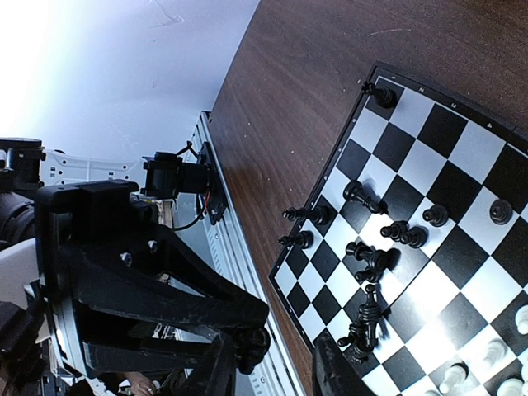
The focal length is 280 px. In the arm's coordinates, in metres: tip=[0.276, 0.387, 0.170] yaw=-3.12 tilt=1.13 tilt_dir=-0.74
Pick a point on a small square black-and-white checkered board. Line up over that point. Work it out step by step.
Small square black-and-white checkered board: pixel (451, 296)
Where the gripper would land: (437, 297)
Offset right in the image ~ 0.012 m
Offset up in the image ~ 0.001 m
Image right, in the arm's axes = (cos(yaw), sin(yaw)) = (cos(-3.12), sin(-3.12)) = (-1.000, -0.022)
Image up, in the arm's axes = (-sin(yaw), cos(yaw)) = (0.022, -1.000)
Move = offset right * image right + offset up * image up = 0.012 * (-1.000, -0.022) + 0.001 * (0.022, -1.000) = (-0.012, -0.001) m
Goal = tip + move = (0.276, 0.387) + (-0.012, -0.001) = (0.264, 0.386) m
Length of the move = sqrt((-0.012)**2 + (-0.001)**2) = 0.012 m
Lined up before moving (within 0.02 m)? 0.012 < 0.02, so yes
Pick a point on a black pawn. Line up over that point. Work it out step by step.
Black pawn: pixel (501, 210)
Where the gripper would land: (437, 297)
Offset right in the image ~ 0.054 m
Offset up in the image ~ 0.052 m
Image right, in the arm's axes = (cos(yaw), sin(yaw)) = (cos(-3.12), sin(-3.12)) = (-1.000, -0.022)
Image up, in the arm's axes = (-sin(yaw), cos(yaw)) = (0.022, -1.000)
Move = offset right * image right + offset up * image up = 0.054 * (-1.000, -0.022) + 0.052 * (0.022, -1.000) = (-0.053, -0.053) m
Goal = tip + move = (0.276, 0.387) + (-0.053, -0.053) = (0.223, 0.334) m
Length of the move = sqrt((-0.053)**2 + (-0.053)**2) = 0.075 m
Lined up before moving (within 0.02 m)? 0.075 >= 0.02, so no
